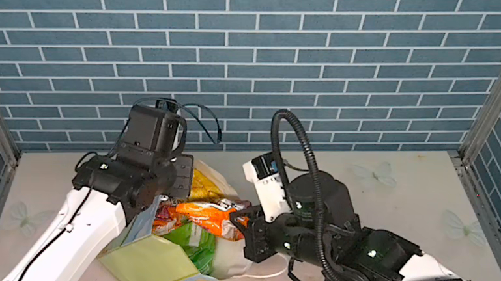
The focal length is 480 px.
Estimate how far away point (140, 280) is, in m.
0.933
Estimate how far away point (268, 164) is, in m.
0.653
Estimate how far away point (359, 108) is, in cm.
117.0
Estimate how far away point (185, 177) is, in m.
0.743
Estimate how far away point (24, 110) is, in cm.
118.8
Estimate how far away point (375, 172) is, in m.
1.212
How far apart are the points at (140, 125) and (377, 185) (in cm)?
76.0
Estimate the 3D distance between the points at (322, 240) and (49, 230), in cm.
30.7
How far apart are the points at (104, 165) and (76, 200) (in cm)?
6.0
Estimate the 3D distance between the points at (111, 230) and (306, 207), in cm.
23.0
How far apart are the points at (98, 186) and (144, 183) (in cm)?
5.7
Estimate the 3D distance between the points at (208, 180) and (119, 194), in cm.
35.3
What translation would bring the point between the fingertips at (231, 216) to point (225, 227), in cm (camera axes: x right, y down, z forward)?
-0.9, 1.9, 0.2
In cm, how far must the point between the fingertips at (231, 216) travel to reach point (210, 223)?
3.6
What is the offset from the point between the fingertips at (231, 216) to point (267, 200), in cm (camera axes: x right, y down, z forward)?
4.9, -2.6, -8.8
